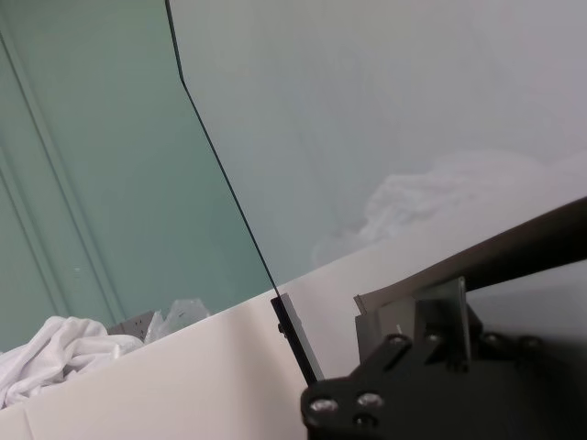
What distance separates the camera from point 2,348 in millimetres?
1480

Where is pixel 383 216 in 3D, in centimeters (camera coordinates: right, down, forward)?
(4.3, -0.6, 29.1)

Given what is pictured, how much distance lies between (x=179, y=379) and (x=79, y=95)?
39.11 inches

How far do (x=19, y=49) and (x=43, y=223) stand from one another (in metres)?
0.533

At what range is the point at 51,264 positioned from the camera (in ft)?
5.076

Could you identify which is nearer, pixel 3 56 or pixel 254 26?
pixel 254 26

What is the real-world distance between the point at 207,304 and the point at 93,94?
710mm

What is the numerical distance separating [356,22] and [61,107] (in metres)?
1.607

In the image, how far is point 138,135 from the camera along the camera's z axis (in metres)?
1.658

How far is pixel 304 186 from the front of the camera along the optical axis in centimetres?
42.7

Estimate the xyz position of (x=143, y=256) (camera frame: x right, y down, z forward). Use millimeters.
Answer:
(-454, 82, 1594)

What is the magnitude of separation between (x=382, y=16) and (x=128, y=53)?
1.657 m

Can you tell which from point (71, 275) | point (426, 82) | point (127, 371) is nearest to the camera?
point (426, 82)

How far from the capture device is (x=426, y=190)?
231 mm

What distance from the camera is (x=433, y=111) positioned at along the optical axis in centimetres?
20.0

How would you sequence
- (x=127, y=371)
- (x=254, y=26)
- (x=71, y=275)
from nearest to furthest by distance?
(x=254, y=26) → (x=127, y=371) → (x=71, y=275)

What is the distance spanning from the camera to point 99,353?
4.313 feet

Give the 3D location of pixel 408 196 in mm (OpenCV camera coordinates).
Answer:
(48, -14, 251)

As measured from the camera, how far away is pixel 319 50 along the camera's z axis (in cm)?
28.1

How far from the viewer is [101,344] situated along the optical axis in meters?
1.338

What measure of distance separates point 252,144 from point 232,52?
0.109 m

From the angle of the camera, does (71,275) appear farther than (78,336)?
Yes

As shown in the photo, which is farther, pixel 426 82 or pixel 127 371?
pixel 127 371
